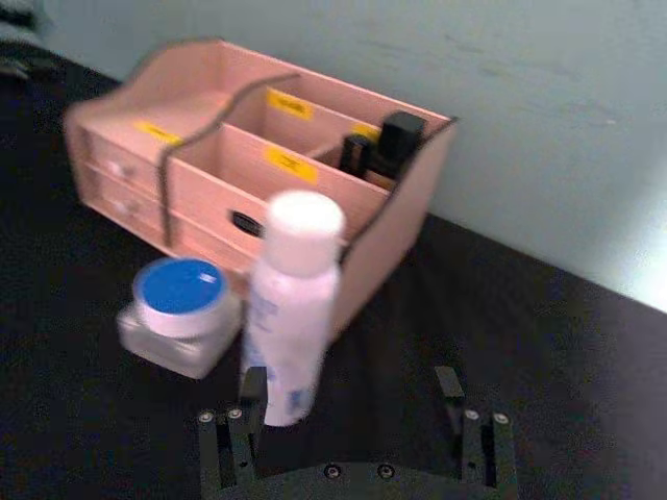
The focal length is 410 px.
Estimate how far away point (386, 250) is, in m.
0.336
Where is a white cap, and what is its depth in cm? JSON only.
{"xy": [304, 219], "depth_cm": 17.4}
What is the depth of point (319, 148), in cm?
37.7
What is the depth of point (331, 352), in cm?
30.9
